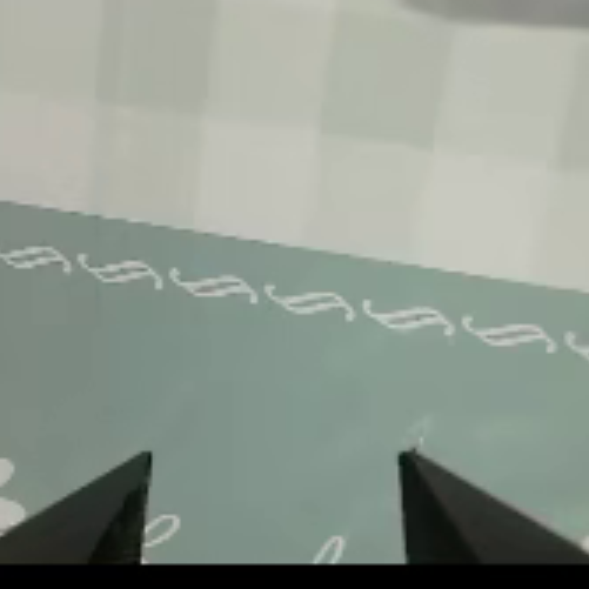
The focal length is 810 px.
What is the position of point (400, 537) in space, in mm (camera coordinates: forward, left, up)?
(307, -40, -93)

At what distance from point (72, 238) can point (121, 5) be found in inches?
3.31

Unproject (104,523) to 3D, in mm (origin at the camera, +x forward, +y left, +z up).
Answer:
(151, 36, -43)

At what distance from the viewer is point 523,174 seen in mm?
277

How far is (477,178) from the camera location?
27.8 centimetres

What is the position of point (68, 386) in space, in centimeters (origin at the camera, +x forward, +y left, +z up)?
(31.0, 8.7, -3.6)

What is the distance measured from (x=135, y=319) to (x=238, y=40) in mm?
107

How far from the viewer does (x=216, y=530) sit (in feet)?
1.034

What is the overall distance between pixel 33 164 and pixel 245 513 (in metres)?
0.154

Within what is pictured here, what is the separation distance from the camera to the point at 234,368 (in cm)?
30.1

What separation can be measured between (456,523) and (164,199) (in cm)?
17.6

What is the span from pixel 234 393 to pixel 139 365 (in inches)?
1.49

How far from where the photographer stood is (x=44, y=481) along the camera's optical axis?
31.9 centimetres

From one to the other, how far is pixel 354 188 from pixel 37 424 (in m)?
0.154

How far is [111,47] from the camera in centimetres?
28.3

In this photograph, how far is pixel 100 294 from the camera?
0.301 metres

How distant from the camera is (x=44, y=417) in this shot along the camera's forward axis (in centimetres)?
31.4

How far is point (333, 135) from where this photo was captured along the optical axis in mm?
281
